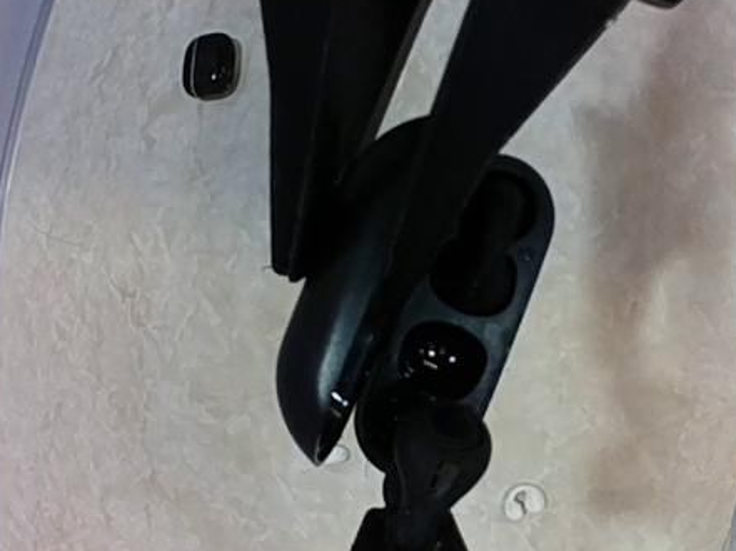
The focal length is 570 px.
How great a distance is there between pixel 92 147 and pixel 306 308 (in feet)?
1.569

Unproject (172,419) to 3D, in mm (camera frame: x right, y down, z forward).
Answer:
(-163, 121, 446)

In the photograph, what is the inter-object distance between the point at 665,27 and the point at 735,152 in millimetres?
99

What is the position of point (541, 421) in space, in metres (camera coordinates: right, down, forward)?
(0.112, 0.097, 0.353)

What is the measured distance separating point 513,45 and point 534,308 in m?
0.311

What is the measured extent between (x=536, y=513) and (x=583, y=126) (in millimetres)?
262

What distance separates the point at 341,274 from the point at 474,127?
0.032 metres

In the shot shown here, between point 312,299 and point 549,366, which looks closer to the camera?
point 312,299

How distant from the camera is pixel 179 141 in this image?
44.7 cm

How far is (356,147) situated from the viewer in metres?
0.099

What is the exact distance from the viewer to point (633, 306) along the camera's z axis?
0.334m

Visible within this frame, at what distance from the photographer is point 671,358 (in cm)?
32.5

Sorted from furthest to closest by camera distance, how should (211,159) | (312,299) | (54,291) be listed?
(54,291) > (211,159) > (312,299)

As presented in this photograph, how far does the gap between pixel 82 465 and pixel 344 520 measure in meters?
0.271

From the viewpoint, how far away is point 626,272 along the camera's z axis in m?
0.336

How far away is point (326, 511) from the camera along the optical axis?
401 mm

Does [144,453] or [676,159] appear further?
[144,453]

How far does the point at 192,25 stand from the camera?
44.7 centimetres

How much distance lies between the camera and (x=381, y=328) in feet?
0.294

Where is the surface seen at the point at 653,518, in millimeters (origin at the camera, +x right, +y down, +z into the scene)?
(188, 167, 326)

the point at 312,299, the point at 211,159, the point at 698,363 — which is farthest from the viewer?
the point at 211,159

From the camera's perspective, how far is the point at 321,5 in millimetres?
67

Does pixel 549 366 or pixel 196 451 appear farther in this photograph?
pixel 196 451
